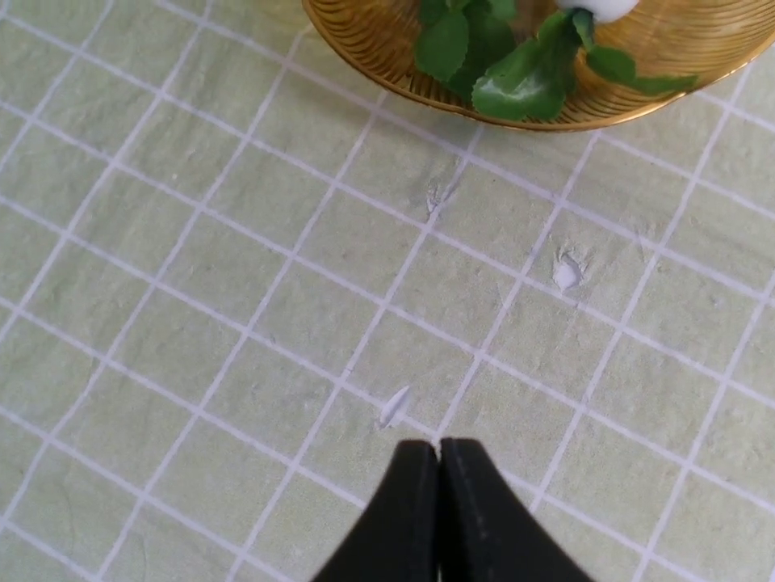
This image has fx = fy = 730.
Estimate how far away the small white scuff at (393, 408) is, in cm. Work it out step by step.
True size ~ 2.2 cm
Opposite edges: (379, 429), (409, 386)
Size in the image = sqrt((409 - 379)**2 + (429 - 386)**2) = 52 px
Distance from the camera = focal length * true size / size in the image = 730 * 2.2 / 52 = 30.9 cm
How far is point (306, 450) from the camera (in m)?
0.312
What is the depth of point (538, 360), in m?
0.318
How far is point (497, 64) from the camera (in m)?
0.315
